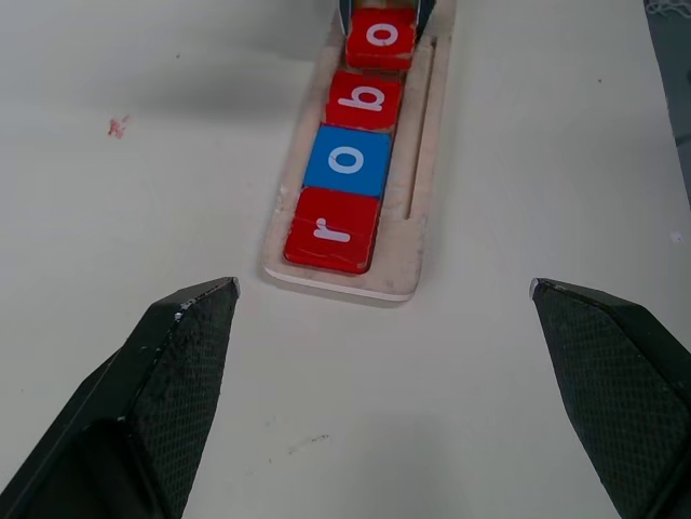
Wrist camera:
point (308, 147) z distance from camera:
18 cm
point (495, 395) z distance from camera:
14 cm
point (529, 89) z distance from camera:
20 cm
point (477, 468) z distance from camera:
13 cm
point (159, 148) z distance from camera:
18 cm
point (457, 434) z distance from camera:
14 cm
